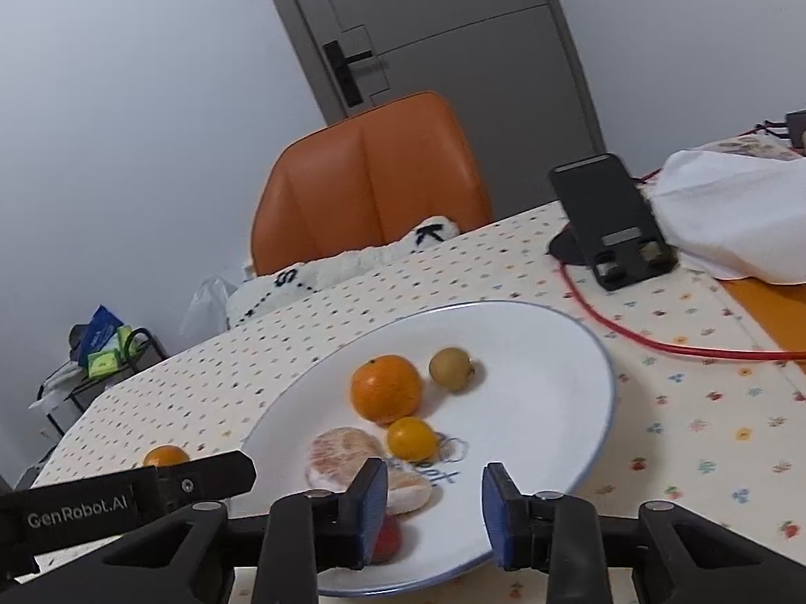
For the small orange fruit located at 411,440, the width is 0.028 meters.
The white plate located at 537,409 and the small orange fruit located at 411,440 sit about 0.067 meters from each other.
Looking through the camera, the small orange fruit located at 411,440 is about 0.259 meters away.
